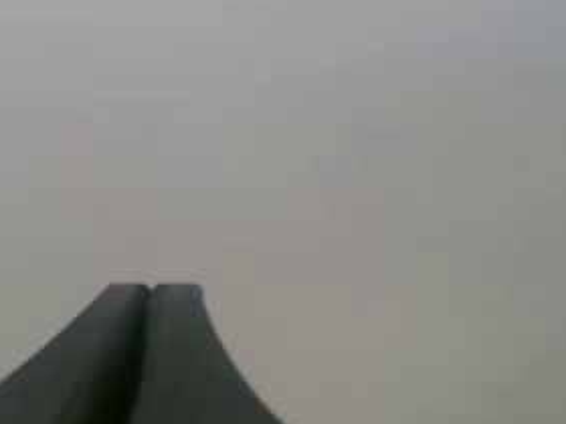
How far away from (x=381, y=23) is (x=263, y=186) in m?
0.120

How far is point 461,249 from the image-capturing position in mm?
488

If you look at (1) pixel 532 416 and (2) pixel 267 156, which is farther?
(1) pixel 532 416

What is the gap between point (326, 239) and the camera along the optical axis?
0.489 metres

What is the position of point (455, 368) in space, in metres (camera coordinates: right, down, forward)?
(0.108, 0.097, 0.517)

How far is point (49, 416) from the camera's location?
3.02 inches

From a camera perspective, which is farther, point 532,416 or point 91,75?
point 532,416

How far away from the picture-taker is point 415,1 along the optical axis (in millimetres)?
435

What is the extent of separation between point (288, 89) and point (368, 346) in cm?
17.4

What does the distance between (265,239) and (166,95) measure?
10.8cm

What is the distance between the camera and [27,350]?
52.5cm

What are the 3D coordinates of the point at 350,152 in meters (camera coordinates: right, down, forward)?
(0.040, -0.036, 0.469)

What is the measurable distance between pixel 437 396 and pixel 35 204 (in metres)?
0.283

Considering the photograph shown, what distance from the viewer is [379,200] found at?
47.9cm

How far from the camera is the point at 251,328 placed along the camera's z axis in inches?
20.21

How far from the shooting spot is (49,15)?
442 millimetres

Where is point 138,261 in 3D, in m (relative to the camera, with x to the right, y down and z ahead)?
(-0.092, 0.030, 0.499)

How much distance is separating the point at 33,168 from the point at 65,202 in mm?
29

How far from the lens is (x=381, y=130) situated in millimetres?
463

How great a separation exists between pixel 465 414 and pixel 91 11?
1.134 ft
